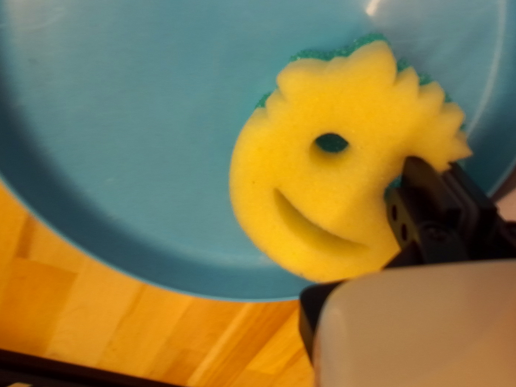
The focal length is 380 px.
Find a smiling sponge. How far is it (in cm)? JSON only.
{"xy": [348, 117], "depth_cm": 14.0}
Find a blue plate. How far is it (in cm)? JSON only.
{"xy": [107, 89], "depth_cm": 17.0}
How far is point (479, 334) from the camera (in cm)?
6.5
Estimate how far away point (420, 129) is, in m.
0.14
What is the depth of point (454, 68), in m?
0.18
